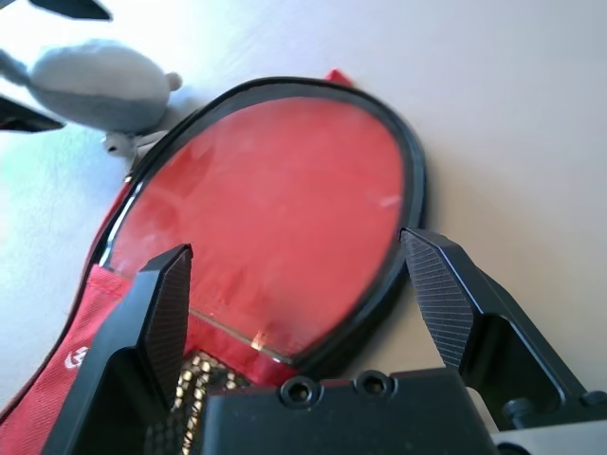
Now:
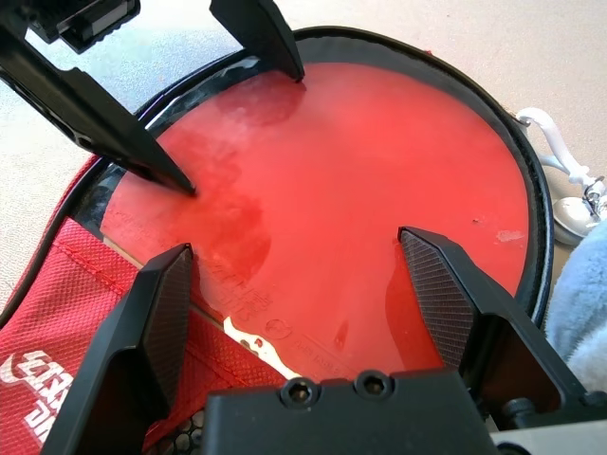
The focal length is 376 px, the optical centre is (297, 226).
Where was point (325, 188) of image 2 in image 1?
[274, 216]
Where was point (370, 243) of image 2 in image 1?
[307, 246]
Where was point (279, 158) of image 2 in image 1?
[241, 204]
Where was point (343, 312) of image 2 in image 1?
[292, 297]
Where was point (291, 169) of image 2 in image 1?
[250, 209]
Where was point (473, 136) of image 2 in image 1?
[378, 149]
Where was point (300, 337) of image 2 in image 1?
[264, 320]
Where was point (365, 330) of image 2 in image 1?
[308, 306]
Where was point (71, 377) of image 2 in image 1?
hidden
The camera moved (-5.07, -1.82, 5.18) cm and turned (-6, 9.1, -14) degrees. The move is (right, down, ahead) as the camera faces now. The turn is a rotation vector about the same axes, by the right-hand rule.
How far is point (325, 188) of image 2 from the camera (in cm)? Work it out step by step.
Same point in image 1: (274, 216)
Lens distortion: small
Without the rotation = (274, 216) rotated by (6, -9.1, 14) degrees = (221, 163)
Disparity in x = 221 - 325 = -104 px
Pixels from centre = 221 - 297 = -76 px
Depth = (focal length × move right - pixels from centre × move ahead) / disparity = (376 × (-5.07) - (-76) × 5.18) / (-104) = (-1906.32 - (-393.68)) / (-104) = -1512.64 / (-104) = 14.5 cm
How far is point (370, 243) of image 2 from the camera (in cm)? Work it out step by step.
Same point in image 1: (307, 246)
Lens distortion: small
Without the rotation = (307, 246) rotated by (6, -9.1, 14) degrees = (247, 201)
Disparity in x = 247 - 370 = -123 px
Pixels from centre = 247 - 297 = -50 px
Depth = (focal length × move right - pixels from centre × move ahead) / disparity = (376 × (-5.07) - (-50) × 5.18) / (-123) = (-1906.32 - (-259)) / (-123) = -1647.32 / (-123) = 13.4 cm
